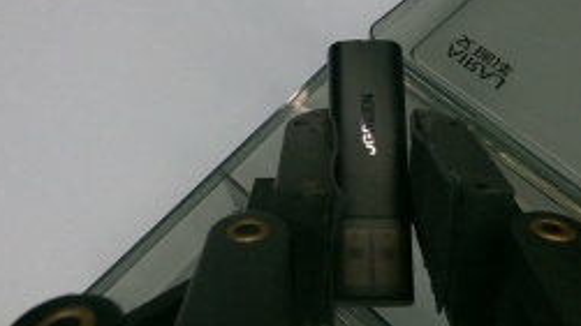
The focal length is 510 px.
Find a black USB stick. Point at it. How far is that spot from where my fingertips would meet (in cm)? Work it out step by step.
Where the fingertips would meet: pixel (367, 151), depth ≈ 11.2 cm
Black USB stick: pixel (373, 278), depth ≈ 8.1 cm
Ahead = object depth - fingertip depth = 8.1 - 11.2 = -3.1 cm
Right of the fingertips ≈ -0.1 cm
Down from the fingertips ≈ 1.9 cm
Distance = sqrt(ahead^2 + right^2 + down^2) = sqrt((-3.1)^2 + (-0.1)^2 + 1.9^2) = 3.6 cm
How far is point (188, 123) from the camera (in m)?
0.202
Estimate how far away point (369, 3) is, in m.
0.230
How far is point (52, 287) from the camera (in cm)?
17.3
